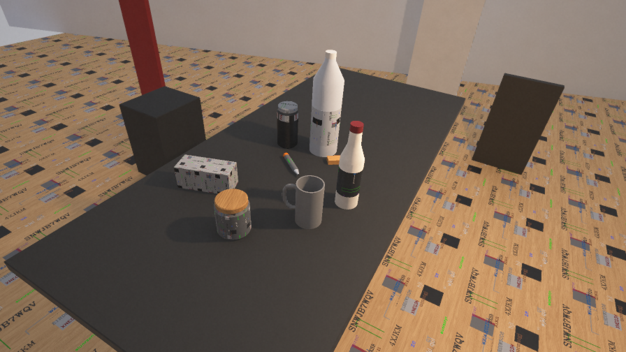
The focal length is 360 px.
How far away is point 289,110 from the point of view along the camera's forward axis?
105.8 centimetres

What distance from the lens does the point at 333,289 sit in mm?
720

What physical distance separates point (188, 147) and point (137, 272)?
4.964 feet

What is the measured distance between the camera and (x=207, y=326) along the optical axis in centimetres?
64.2

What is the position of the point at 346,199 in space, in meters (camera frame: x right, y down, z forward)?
(0.084, 0.059, 0.899)

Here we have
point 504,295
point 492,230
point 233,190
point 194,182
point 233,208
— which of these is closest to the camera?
point 233,208

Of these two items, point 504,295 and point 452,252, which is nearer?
point 504,295

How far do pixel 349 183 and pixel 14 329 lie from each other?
1.47 meters

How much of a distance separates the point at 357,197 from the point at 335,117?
0.862 feet

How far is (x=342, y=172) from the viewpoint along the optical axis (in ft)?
2.82

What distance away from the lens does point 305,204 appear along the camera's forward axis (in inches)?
31.90

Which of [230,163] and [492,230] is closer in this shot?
[230,163]

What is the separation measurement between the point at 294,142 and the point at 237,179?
246 mm

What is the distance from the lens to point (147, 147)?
2040mm

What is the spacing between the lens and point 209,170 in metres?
0.91

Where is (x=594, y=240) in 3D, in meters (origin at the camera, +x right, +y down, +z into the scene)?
(1.543, 0.354, 1.956)

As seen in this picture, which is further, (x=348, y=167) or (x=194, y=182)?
(x=194, y=182)

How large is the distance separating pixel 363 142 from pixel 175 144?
4.187 ft

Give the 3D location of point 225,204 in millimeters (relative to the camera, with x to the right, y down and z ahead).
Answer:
(-188, 61, 768)

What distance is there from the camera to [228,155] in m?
1.09

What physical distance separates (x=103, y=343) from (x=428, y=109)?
1555 millimetres

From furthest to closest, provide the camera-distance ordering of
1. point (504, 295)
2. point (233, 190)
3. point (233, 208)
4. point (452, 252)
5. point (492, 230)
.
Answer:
point (492, 230) > point (452, 252) > point (504, 295) > point (233, 190) > point (233, 208)

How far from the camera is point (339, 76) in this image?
981 millimetres
